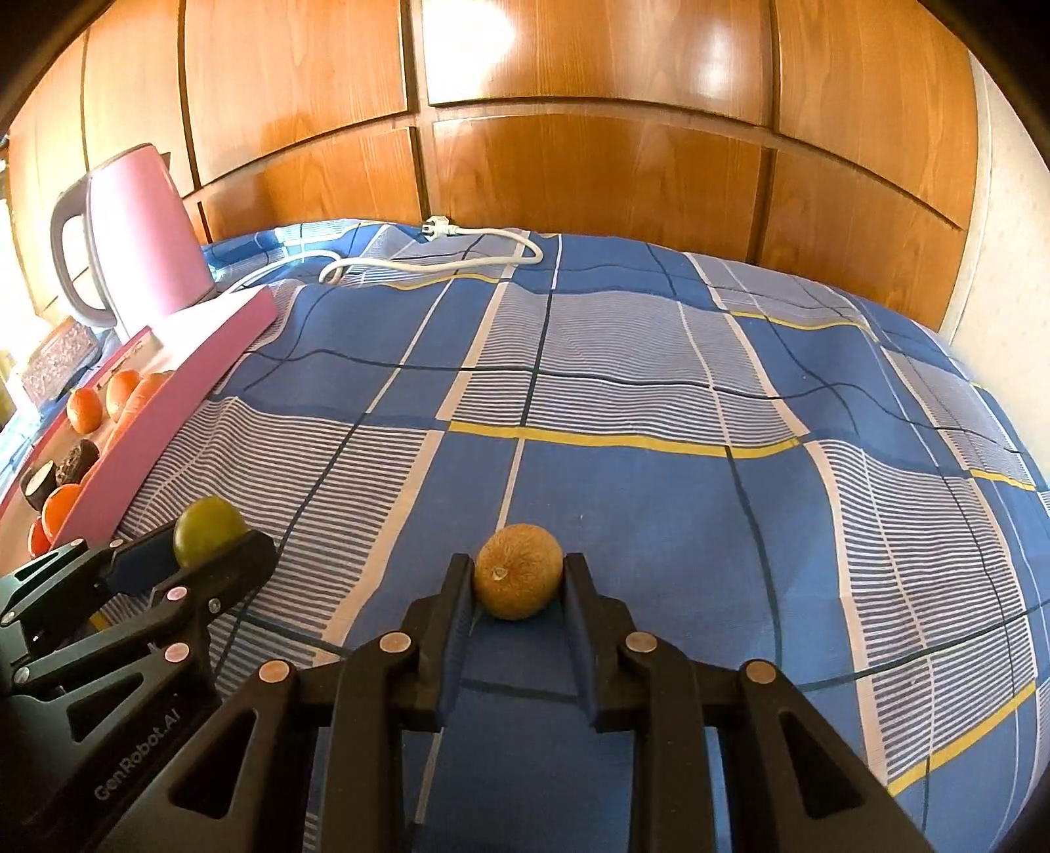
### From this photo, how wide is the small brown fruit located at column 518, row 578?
2.5 centimetres

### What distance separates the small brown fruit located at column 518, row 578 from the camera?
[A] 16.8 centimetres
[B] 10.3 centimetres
B

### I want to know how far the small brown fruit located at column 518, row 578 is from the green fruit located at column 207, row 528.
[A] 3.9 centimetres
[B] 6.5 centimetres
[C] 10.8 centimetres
C

